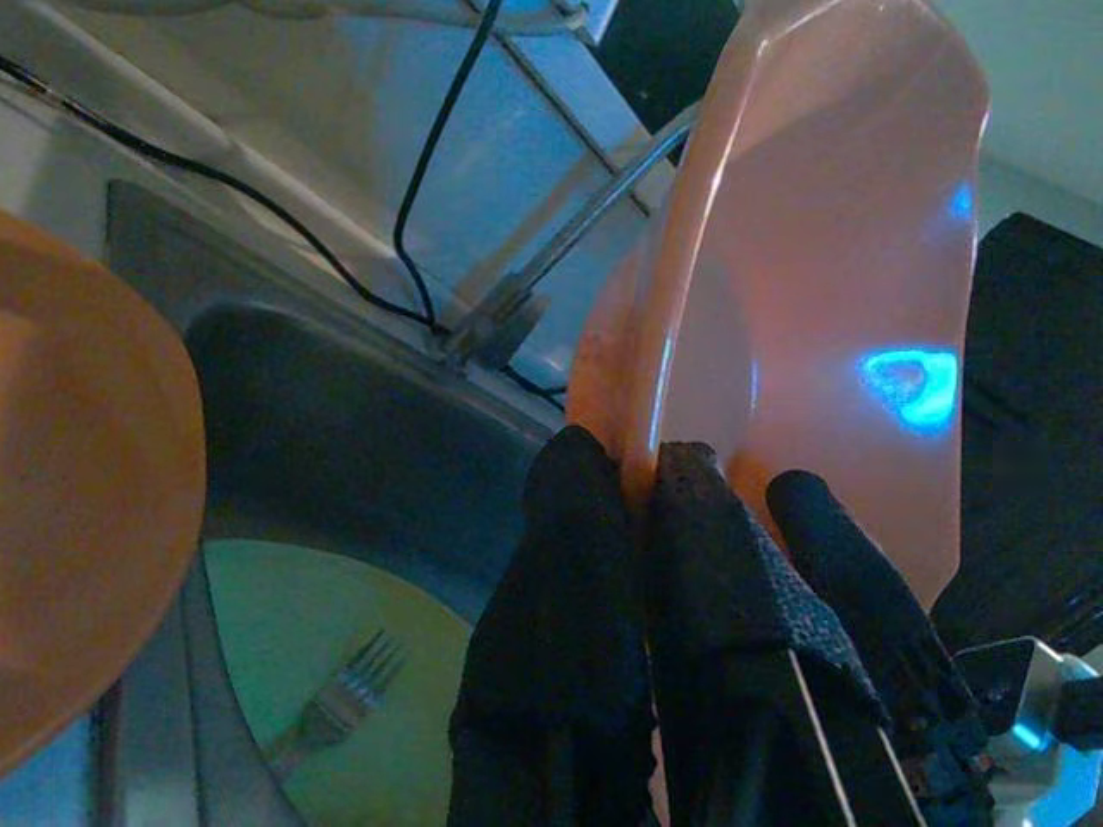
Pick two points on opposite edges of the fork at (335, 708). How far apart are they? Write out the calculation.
Real size: about 2.7 cm
Opposite edges: (318, 691), (354, 727)
Apparent size = sqrt((354 - 318)^2 + (727 - 691)^2) = 51 px
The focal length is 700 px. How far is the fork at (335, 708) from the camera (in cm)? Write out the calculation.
Distance from the camera = focal length * real size / apparent size = 700 * 2.7 / 51 = 37.1 cm
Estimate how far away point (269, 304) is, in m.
0.398
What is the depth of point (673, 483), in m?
0.082
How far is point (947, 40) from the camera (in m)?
0.153
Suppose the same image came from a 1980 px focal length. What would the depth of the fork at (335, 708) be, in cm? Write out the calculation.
Distance from the camera = focal length * real size / apparent size = 1980 * 2.7 / 51 = 104.8 cm
